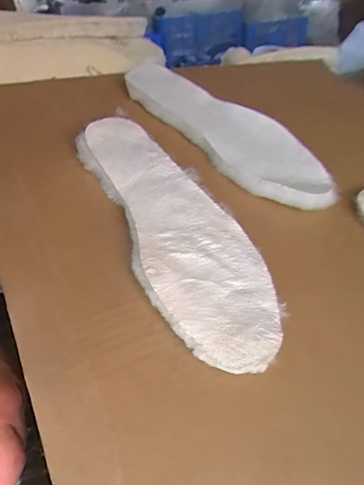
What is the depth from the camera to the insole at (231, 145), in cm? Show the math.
Edges: (139, 66), (330, 206)
True span across the view ≈ 27.5 cm
Apparent span = √((330 − 139)² + (206 − 66)²) = 237 px
Focal length ≈ 360 px
Depth = focal length × true span ÷ apparent span = 360 × 27.5 ÷ 237 = 41.8 cm
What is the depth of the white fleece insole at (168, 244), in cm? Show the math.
Edges: (91, 123), (267, 368)
True span across the view ≈ 26.4 cm
Apparent span = √((267 − 91)² + (368 − 123)²) = 302 px
Depth = focal length × true span ÷ apparent span = 360 × 26.4 ÷ 302 = 31.5 cm
